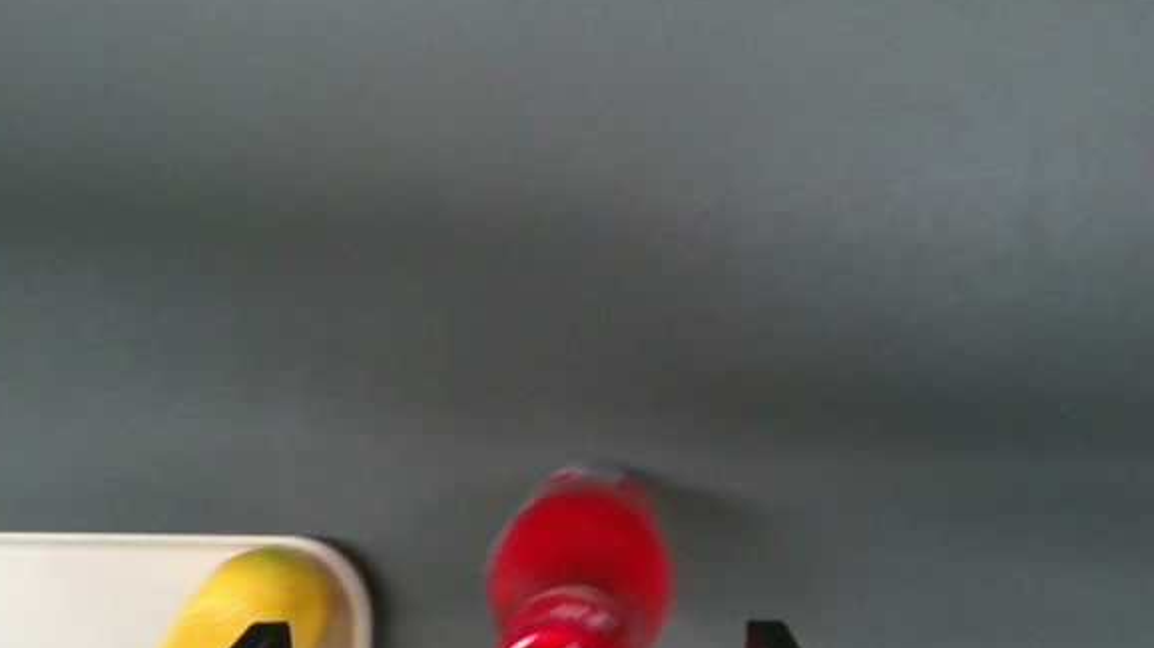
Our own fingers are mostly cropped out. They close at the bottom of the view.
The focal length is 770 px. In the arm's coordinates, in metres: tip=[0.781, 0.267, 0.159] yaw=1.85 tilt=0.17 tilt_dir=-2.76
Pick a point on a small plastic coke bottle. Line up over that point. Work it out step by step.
Small plastic coke bottle: at (578, 565)
Where the gripper would land: (510, 635)
Offset right in the picture ≈ 0.014 m
Offset up in the picture ≈ 0.006 m
Picture right, in the arm's axes = (cos(yaw), sin(yaw)) = (cos(1.85), sin(1.85)) = (-0.276, 0.961)
Picture up, in the arm's axes = (-sin(yaw), cos(yaw)) = (-0.961, -0.276)
Move = offset right · picture right + offset up · picture up = 0.014 · (-0.276, 0.961) + 0.006 · (-0.961, -0.276) = (-0.010, 0.012) m
Goal = tip + move = (0.781, 0.267) + (-0.010, 0.012) = (0.771, 0.279) m
Length of the move = √((-0.010)² + 0.012²) = 0.016 m
Lined up already (within 0.02 m)? 0.016 < 0.02, so yes
